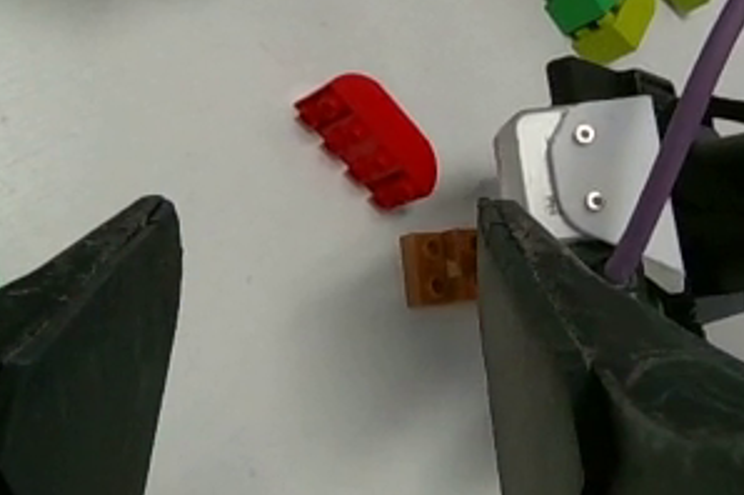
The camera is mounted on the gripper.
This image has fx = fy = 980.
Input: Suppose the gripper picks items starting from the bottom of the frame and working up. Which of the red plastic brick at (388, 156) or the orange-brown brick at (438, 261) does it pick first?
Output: the orange-brown brick
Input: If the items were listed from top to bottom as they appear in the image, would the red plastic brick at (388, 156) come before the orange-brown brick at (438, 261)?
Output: yes
